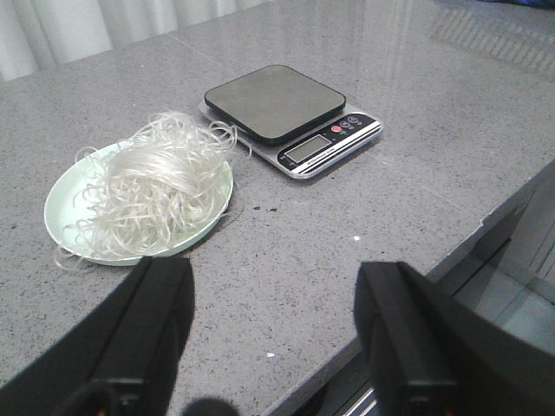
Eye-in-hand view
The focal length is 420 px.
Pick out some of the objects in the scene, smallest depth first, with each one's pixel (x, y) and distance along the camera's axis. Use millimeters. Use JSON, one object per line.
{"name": "white rice noodle bundle", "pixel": [163, 182], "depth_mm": 372}
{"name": "pale green plate", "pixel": [64, 205], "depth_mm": 429}
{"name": "silver digital kitchen scale", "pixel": [297, 123], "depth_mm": 486}

